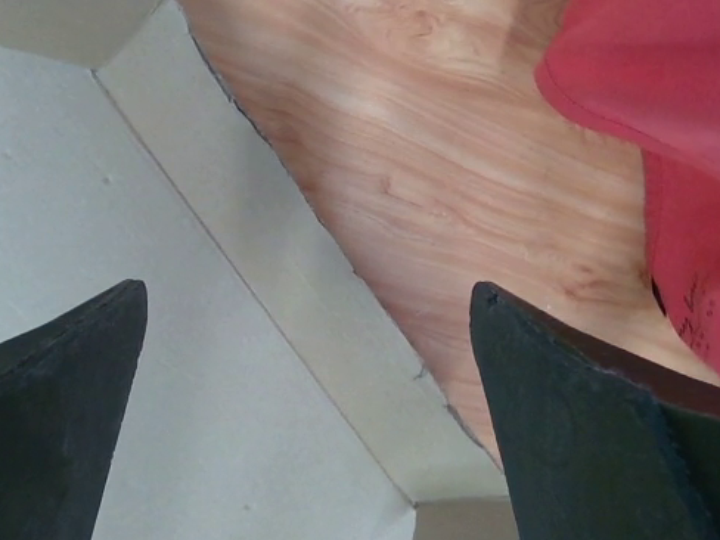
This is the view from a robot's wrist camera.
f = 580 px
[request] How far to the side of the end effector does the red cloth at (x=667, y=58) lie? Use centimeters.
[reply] 12.5 centimeters right
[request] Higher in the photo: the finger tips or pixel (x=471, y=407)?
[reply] The finger tips
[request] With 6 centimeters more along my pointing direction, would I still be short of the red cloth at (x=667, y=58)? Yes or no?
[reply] Yes
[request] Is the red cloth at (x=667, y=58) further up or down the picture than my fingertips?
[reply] Up
